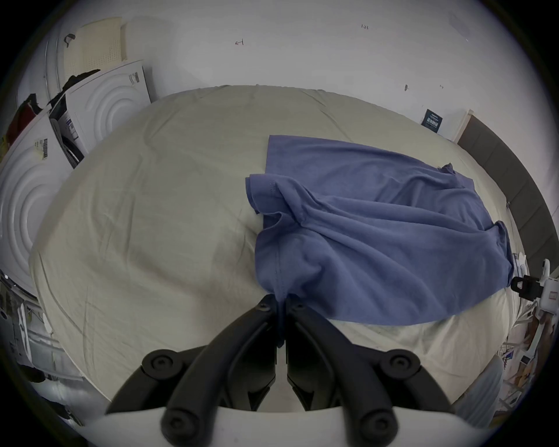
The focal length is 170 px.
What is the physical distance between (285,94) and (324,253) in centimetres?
63.2

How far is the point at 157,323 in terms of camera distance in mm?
110

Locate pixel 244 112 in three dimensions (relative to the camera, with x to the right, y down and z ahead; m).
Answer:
(-0.089, -0.288, 0.357)

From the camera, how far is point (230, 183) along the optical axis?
20.7 cm

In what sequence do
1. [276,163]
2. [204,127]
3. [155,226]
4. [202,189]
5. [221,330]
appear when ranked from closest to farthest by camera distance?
1. [221,330]
2. [155,226]
3. [202,189]
4. [276,163]
5. [204,127]

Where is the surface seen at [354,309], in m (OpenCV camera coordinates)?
(0.066, 0.075, 0.124)

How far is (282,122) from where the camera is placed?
0.32m

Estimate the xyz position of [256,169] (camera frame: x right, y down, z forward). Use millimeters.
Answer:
(-32, -77, 223)

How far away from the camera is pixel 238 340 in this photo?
2.32 inches

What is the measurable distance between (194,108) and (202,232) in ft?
1.54

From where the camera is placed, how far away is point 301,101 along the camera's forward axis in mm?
447

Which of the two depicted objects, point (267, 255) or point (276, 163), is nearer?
point (267, 255)

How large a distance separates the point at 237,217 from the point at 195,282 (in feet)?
0.27

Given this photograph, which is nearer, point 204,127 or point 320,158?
point 320,158

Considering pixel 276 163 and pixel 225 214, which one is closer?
pixel 225 214

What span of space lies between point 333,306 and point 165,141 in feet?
1.35

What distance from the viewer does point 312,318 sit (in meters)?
0.07

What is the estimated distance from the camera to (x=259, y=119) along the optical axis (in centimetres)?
32.7

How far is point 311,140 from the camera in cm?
26.6

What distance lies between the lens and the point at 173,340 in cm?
10.5

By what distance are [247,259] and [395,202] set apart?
0.21 metres

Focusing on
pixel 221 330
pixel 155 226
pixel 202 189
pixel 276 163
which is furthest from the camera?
pixel 276 163

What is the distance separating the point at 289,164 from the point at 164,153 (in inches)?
9.42
